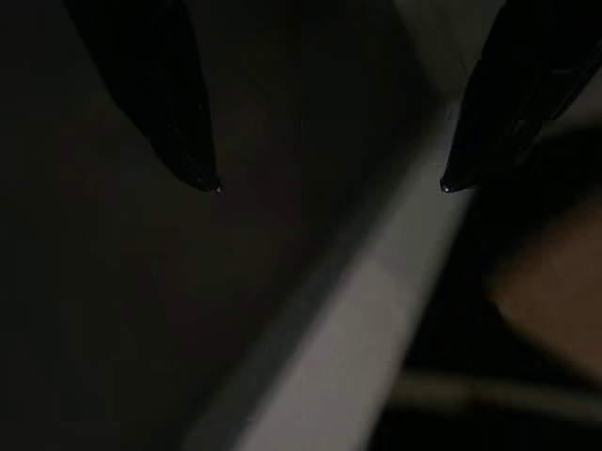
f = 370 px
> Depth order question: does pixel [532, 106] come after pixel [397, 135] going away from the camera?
nope
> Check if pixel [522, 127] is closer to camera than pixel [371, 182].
yep
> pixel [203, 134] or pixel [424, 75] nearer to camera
pixel [203, 134]
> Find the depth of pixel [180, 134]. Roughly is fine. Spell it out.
three inches
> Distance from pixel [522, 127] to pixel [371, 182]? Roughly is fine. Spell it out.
twenty-eight inches
